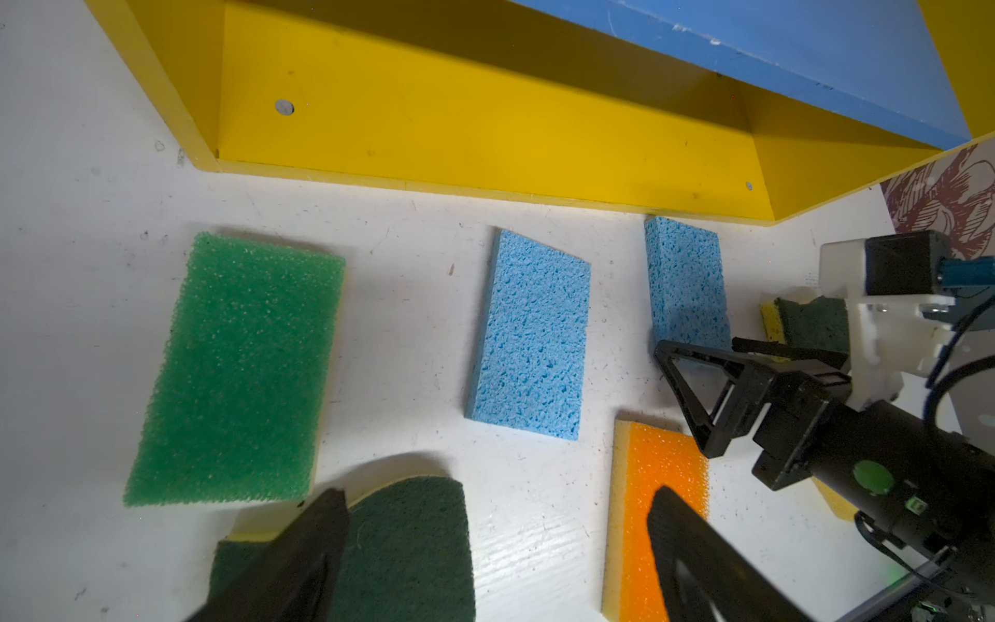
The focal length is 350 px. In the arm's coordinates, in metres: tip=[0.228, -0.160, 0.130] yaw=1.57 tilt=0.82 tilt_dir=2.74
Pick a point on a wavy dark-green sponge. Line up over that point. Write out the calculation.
Wavy dark-green sponge: pixel (410, 537)
Where the gripper would land: (411, 454)
Error right in the picture ≈ -0.003 m
Error up in the picture ≈ -0.034 m
Picture right, in the arm's axes = (cos(yaw), sin(yaw)) = (cos(1.57), sin(1.57)) = (0.001, 1.000)
Picture up, in the arm's axes = (-sin(yaw), cos(yaw)) = (-1.000, 0.001)
Move = error right * picture right + error up * picture up = -0.003 * (0.001, 1.000) + (-0.034) * (-1.000, 0.001) = (0.034, -0.003) m
Goal = tip + move = (0.228, -0.160) + (0.034, -0.003) = (0.262, -0.163) m
Length of the move = sqrt(0.034^2 + (-0.003)^2) = 0.034 m
Already lined up (within 0.02 m)? 0.034 >= 0.02, so no
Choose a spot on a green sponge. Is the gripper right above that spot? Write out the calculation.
Green sponge: pixel (237, 371)
Where the gripper would land: (411, 454)
Error right in the picture ≈ -0.086 m
Error up in the picture ≈ 0.040 m
Picture right, in the arm's axes = (cos(yaw), sin(yaw)) = (cos(1.57), sin(1.57)) = (0.001, 1.000)
Picture up, in the arm's axes = (-sin(yaw), cos(yaw)) = (-1.000, 0.001)
Move = error right * picture right + error up * picture up = -0.086 * (0.001, 1.000) + 0.040 * (-1.000, 0.001) = (-0.040, -0.086) m
Goal = tip + move = (0.228, -0.160) + (-0.040, -0.086) = (0.188, -0.246) m
Length of the move = sqrt((-0.040)^2 + (-0.086)^2) = 0.095 m
Lined up (within 0.02 m)? 0.095 >= 0.02, so no
